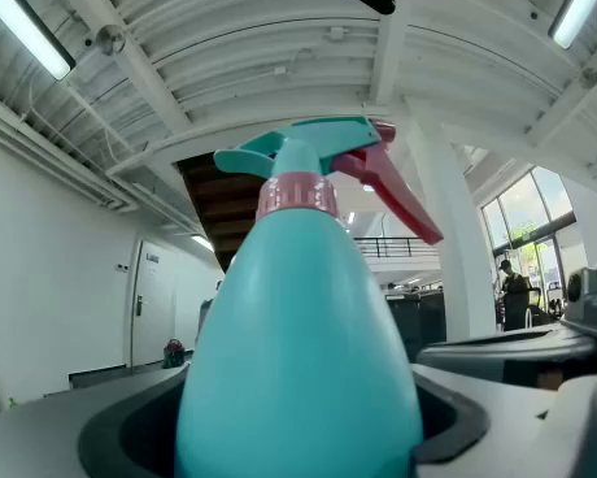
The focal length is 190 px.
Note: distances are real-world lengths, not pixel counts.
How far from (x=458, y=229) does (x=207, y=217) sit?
2.506 m

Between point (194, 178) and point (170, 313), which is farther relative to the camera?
point (170, 313)

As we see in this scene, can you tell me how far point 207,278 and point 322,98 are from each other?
14.249ft

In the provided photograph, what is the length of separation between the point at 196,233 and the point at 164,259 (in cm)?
77.6

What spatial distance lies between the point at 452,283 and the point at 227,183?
2.237 m

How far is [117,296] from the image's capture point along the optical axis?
207.0 cm

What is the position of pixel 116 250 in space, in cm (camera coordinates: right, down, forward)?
(-256.6, 5.4, 218.6)

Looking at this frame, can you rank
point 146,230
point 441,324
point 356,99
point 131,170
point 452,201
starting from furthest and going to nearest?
point 146,230, point 131,170, point 356,99, point 441,324, point 452,201

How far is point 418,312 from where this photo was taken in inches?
47.39

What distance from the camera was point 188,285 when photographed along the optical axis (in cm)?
373.0

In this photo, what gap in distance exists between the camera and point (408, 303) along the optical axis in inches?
47.25

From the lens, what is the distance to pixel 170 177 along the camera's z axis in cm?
196.6

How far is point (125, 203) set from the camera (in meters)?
2.153

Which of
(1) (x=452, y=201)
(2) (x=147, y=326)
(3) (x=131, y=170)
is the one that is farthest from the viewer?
(2) (x=147, y=326)

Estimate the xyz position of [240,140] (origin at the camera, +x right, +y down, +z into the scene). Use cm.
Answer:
(-50.2, -87.8, 165.5)

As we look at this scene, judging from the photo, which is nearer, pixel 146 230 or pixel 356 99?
pixel 356 99

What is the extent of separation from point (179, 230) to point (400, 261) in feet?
21.733

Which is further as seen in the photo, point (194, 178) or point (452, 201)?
point (194, 178)

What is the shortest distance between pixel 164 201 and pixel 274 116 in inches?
72.51

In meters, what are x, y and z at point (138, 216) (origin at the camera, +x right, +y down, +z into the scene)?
(-2.532, -0.448, 2.645)

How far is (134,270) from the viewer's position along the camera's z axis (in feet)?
8.034

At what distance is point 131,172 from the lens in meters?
2.009

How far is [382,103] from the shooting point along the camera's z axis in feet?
4.449
